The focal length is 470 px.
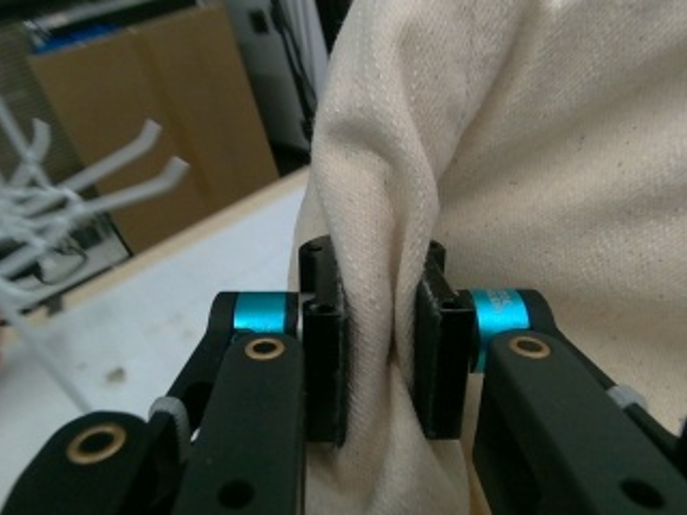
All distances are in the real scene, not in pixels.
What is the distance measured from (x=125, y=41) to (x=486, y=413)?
182.9 cm

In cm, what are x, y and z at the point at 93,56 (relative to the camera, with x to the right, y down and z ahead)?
(-84.1, -67.5, 151.7)

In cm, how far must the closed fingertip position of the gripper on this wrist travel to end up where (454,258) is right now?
5.0

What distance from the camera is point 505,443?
0.070 m

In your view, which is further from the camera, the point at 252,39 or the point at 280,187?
the point at 252,39

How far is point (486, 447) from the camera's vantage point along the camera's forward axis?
0.076 metres

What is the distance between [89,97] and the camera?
155.8 centimetres

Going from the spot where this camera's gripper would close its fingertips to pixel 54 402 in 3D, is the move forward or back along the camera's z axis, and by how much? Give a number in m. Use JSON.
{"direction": "forward", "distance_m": 0.289}

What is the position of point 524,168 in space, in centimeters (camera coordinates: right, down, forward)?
(4.9, -2.4, 12.9)

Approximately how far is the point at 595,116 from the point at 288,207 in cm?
53.3

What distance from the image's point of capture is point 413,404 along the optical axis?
93 mm

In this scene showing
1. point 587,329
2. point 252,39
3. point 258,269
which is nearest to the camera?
point 587,329

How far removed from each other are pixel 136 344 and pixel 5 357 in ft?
0.530

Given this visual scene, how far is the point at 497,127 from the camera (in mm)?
119

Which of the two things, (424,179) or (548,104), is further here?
(548,104)

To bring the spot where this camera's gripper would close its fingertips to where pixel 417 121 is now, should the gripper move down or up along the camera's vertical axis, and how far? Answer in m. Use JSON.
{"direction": "up", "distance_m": 0.035}

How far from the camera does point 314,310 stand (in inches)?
3.20

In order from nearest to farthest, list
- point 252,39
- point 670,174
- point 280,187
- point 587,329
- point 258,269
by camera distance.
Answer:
point 670,174
point 587,329
point 258,269
point 280,187
point 252,39

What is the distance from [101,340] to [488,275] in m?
0.440

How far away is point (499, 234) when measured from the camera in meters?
0.140

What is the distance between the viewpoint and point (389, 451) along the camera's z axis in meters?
0.089

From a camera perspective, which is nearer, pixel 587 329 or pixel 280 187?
pixel 587 329

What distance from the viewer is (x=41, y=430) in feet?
1.230

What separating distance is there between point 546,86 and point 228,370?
0.095 metres

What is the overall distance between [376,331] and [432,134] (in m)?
0.045

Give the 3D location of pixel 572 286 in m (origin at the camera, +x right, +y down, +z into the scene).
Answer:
(0.065, 0.008, 0.135)

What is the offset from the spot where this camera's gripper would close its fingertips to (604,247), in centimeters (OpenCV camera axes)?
(6.5, -0.9, 1.3)
